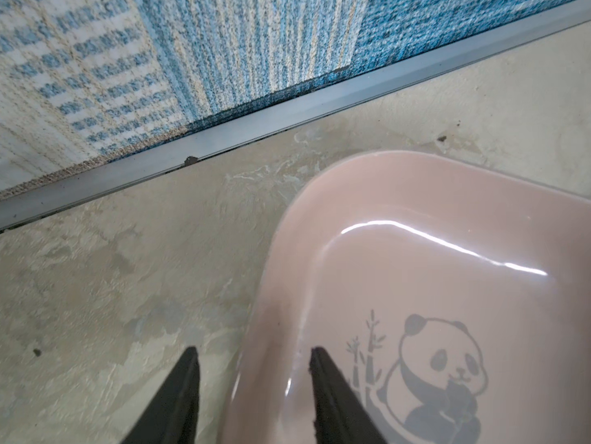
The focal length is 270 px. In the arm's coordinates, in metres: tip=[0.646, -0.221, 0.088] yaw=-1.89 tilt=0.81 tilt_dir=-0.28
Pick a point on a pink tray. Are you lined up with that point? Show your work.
Pink tray: at (473, 245)
Going straight down, the gripper lands at: (263, 343)
Offset right in the image ≈ 0.098 m
Offset up in the image ≈ 0.041 m
Image right, in the arm's axes = (cos(yaw), sin(yaw)) = (cos(-1.89), sin(-1.89)) = (-0.314, -0.949)
Image up, in the arm's axes = (-sin(yaw), cos(yaw)) = (0.949, -0.314)
Move = offset right × image right + offset up × image up = 0.098 × (-0.314, -0.949) + 0.041 × (0.949, -0.314) = (0.008, -0.106) m
New position = tip + move = (0.646, -0.221) + (0.008, -0.106) = (0.654, -0.327) m
Length of the move = √(0.008² + (-0.106)²) = 0.106 m
Lined up (within 0.02 m)? 0.106 ≥ 0.02, so no
